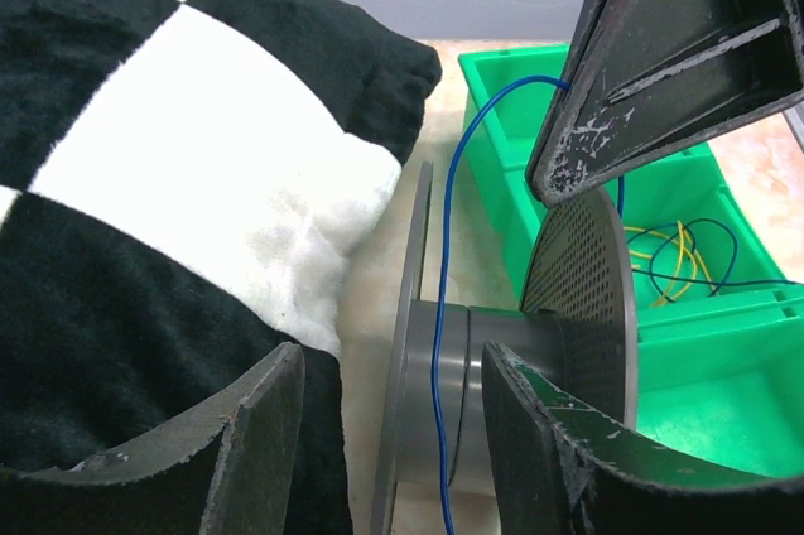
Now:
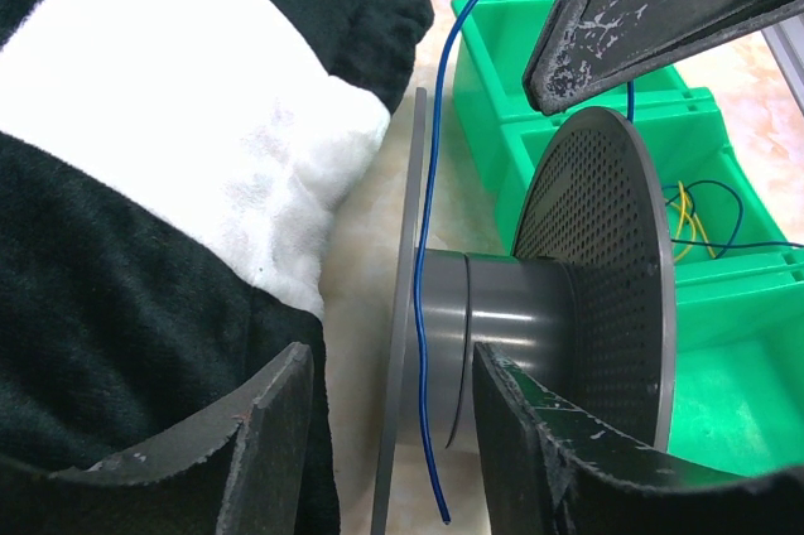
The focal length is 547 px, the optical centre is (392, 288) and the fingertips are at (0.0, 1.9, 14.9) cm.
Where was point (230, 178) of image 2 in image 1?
[254, 232]
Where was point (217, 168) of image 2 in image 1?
[244, 225]
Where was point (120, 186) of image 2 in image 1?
[161, 247]
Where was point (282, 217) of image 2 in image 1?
[301, 265]
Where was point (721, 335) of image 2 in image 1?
[722, 367]
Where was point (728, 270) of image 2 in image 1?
[724, 307]
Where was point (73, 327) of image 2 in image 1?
[124, 371]
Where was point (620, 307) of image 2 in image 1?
[597, 361]
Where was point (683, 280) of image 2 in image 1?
[684, 316]
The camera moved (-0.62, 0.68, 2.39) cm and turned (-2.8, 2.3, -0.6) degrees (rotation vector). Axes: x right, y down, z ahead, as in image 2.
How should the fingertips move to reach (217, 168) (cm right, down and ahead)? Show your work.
Same point in image 1: (244, 225)
Lens distortion: small
Without the rotation = (244, 225) rotated by (2.8, -2.3, 0.6) degrees = (220, 195)
Disparity in y = 195 - 168 = 27 px
Pixels from centre = 195 - 288 = -93 px
Depth = (focal length · move down - pixels from centre · move ahead) / disparity = (547 · 0.68 - (-93) · 2.39) / 27 = (371.96 - (-222.27)) / 27 = 594.23 / 27 = 22.0 cm
Right of the camera = (x - centre x) · depth / focal length = (217 - 392) · 22.0 / 547 = -7.0 cm
Down from the camera = (y - centre y) · depth / focal length = (168 - 288) · 22.0 / 547 = -4.8 cm
From the fingertips = (right, down, depth) - fingertips = (-7.0, -4.8, 22.0) - (0.0, 1.9, 14.9) = (-7.0, -6.7, 7.1) cm
Is that point where the fingertips would close? no
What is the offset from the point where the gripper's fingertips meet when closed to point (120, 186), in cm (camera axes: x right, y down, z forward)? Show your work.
Same point in image 1: (161, 247)
Lens distortion: small
Without the rotation = (161, 247) rotated by (2.8, -2.3, 0.6) degrees = (134, 216)
Disparity in y = 216 - 186 = 30 px
Pixels from centre = 216 - 288 = -72 px
Depth = (focal length · move down - pixels from centre · move ahead) / disparity = (547 · 0.68 - (-72) · 2.39) / 30 = (371.96 - (-172.08)) / 30 = 544.04 / 30 = 18.1 cm
Right of the camera = (x - centre x) · depth / focal length = (120 - 392) · 18.1 / 547 = -9.0 cm
Down from the camera = (y - centre y) · depth / focal length = (186 - 288) · 18.1 / 547 = -3.4 cm
From the fingertips = (right, down, depth) - fingertips = (-9.0, -3.4, 18.1) - (0.0, 1.9, 14.9) = (-9.0, -5.3, 3.2) cm
Is that point where the fingertips would close? no
